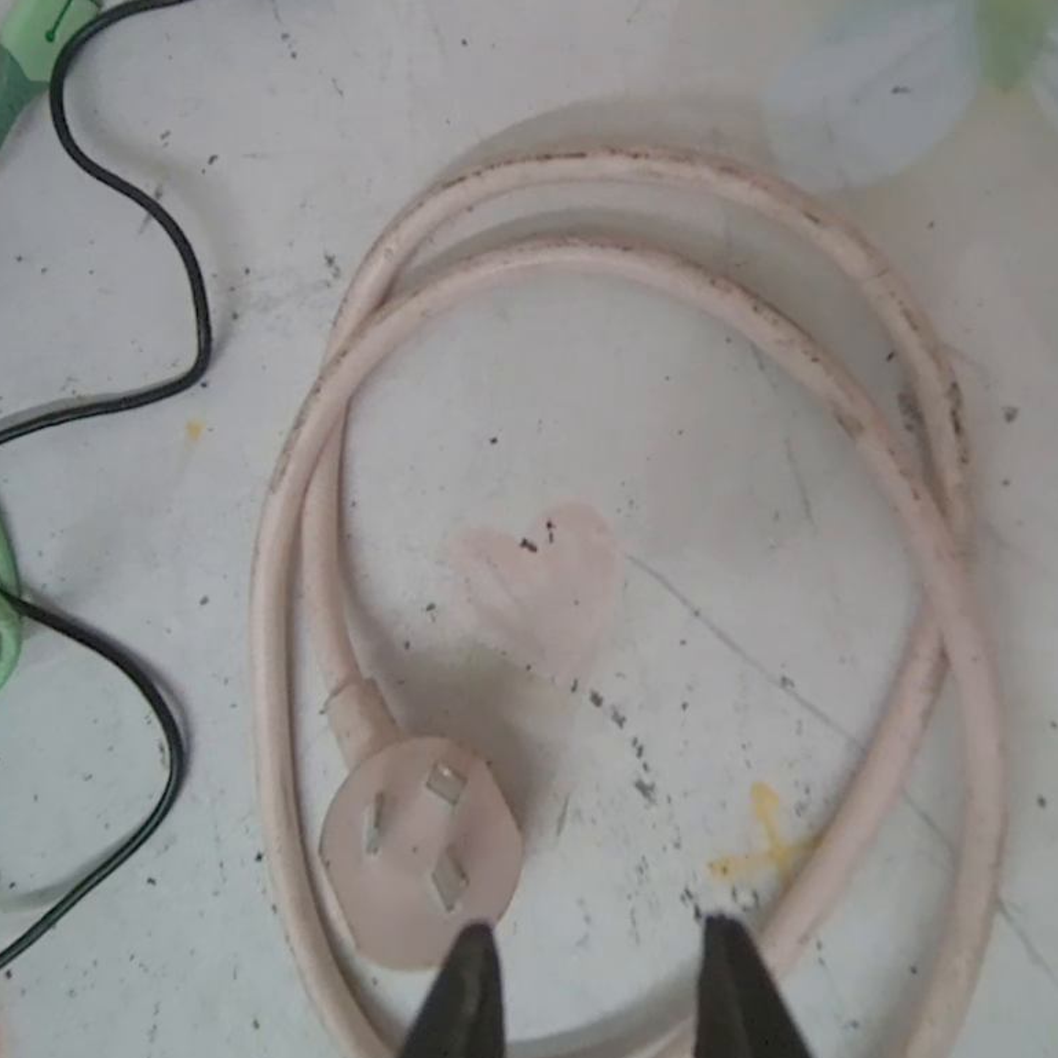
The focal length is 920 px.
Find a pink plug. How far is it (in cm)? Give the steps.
Location: (421, 846)
Edges: (324, 821), (519, 831)
Apparent span = sqrt((519 - 324)**2 + (831 - 821)**2) = 195 px
True span ~ 3.5 cm
Distance = focal length * true span / apparent span = 920 * 3.5 / 195 = 16.5 cm
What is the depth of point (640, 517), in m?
0.18
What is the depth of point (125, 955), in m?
0.20
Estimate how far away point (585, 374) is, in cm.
18.7
